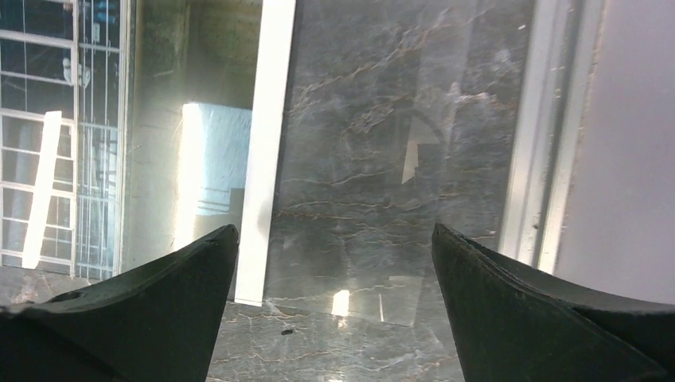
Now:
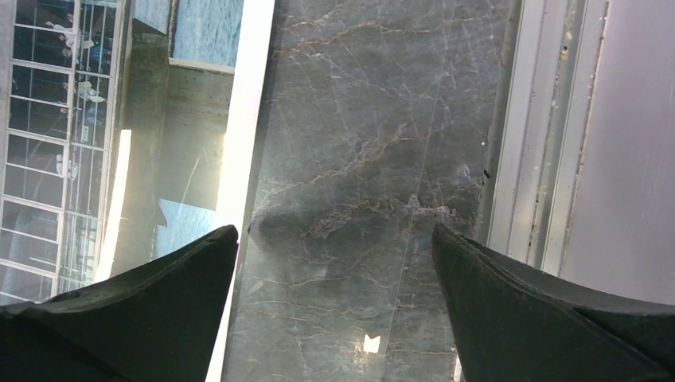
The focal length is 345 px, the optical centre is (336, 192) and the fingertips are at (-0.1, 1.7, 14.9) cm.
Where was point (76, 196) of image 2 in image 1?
[90, 107]
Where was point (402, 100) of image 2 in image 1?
out of view
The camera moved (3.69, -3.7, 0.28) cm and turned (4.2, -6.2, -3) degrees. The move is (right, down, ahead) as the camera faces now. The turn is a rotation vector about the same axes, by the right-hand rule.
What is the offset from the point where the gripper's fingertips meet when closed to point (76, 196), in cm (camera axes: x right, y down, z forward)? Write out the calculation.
Match in image 1: (90, 107)
Lens distortion: small
Corrected for the turn = (90, 107) rotated by (-4.2, 6.2, 3) degrees = (149, 127)
Disparity in x = 149 − 76 = 73 px
Pixels from centre = 149 − 336 = -187 px
Depth = (focal length × move right − pixels from centre × move ahead) / disparity = (345 × 3.69 − (-187) × 0.28) / 73 = (1273.05 − (-52.36)) / 73 = 1325.41 / 73 = 18.2 cm
Right of the camera ≈ -13.9 cm
Down from the camera ≈ 0.2 cm
Offset = (right, down, depth) − fingertips = (-13.9, 0.2, 18.2) − (-0.1, 1.7, 14.9) = (-13.8, -1.5, 3.3) cm
Would the fingertips close on that exact spot? no
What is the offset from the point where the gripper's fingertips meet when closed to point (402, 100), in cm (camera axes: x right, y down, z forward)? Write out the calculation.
Match in image 1: out of view, so can't triangulate
Estimated depth ≈ 15.1 cm
Right of the camera = (x − centre x) × depth / focal length = (402 − 336) × 15.1 / 345 = 2.9 cm
Down from the camera = (y − centre y) × depth / focal length = (100 − 192) × 15.1 / 345 = -4.0 cm
Offset = (right, down, depth) − fingertips = (2.9, -4.0, 15.1) − (-0.1, 1.7, 14.9) = (3.0, -5.7, 0.2) cm
Would the fingertips close on that exact spot? no
